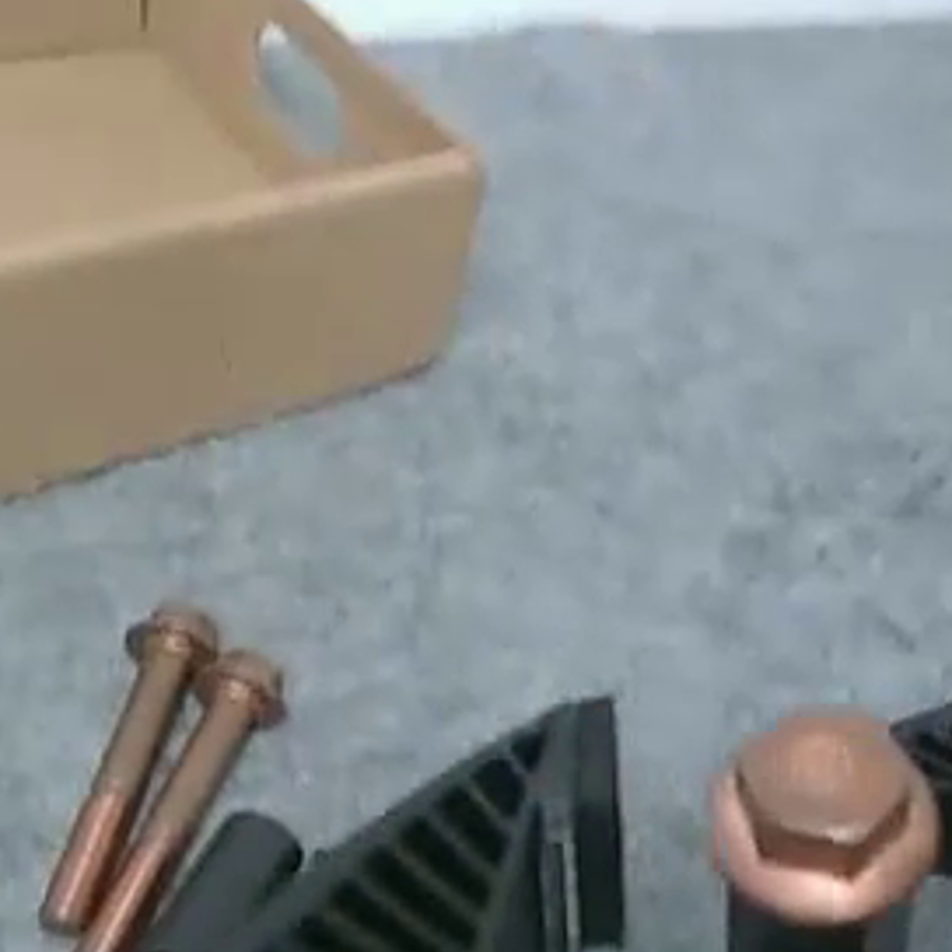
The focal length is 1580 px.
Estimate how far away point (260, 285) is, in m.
0.376
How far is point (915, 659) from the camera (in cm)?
41.5
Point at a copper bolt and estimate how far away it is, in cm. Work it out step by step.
Location: (173, 638)
Endpoints: (42, 923), (187, 608)
Span in pixels = √((187 - 42)² + (923 - 608)²) = 347 px
Actual span ≈ 7.1 cm
Depth = focal length · actual span / span in pixels = 1580 · 7.1 / 347 = 32.3 cm
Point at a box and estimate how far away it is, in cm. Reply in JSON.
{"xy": [1, 190], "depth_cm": 44.8}
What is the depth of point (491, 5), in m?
0.592
